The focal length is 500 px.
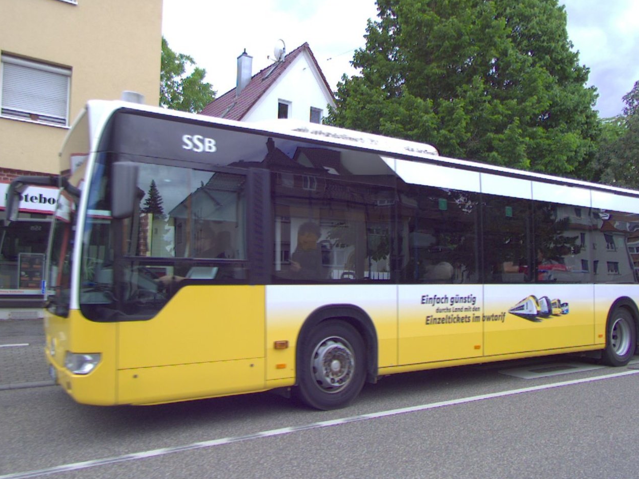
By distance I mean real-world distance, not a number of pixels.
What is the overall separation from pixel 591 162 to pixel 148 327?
1490cm

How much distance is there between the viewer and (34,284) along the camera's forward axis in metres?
11.4

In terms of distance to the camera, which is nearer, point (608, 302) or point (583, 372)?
point (583, 372)

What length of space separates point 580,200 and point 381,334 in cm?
443

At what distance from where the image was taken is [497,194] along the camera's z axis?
709cm

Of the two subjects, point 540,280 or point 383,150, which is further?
point 540,280

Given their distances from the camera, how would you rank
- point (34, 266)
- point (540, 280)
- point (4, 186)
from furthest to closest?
1. point (34, 266)
2. point (4, 186)
3. point (540, 280)

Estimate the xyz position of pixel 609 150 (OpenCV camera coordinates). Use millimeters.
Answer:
(9106, -2679, 17056)

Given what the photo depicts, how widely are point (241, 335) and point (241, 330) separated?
56mm

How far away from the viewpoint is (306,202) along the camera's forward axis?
5.19 meters

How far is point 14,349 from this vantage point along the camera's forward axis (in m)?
7.78

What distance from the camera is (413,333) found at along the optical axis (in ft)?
19.6

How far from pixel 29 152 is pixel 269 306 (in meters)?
8.67

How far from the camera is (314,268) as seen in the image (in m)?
5.28

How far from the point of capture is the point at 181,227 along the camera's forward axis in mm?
4418

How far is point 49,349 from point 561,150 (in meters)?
13.0

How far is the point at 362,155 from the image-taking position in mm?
5758

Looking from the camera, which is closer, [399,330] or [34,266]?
[399,330]

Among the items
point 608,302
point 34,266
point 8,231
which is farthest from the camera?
point 8,231

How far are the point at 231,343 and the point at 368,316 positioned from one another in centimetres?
169

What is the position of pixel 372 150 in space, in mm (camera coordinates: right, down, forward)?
(596, -983, 5940)

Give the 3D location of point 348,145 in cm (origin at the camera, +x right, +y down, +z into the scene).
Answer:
(31, -101, 570)

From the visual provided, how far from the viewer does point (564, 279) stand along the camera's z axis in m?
8.85
